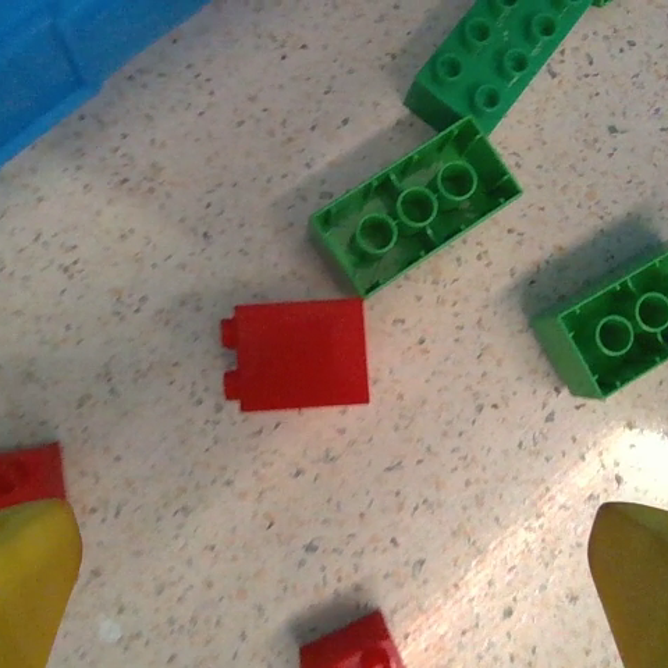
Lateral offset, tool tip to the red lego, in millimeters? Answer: left by 11 mm
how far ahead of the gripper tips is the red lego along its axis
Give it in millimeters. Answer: 71 mm
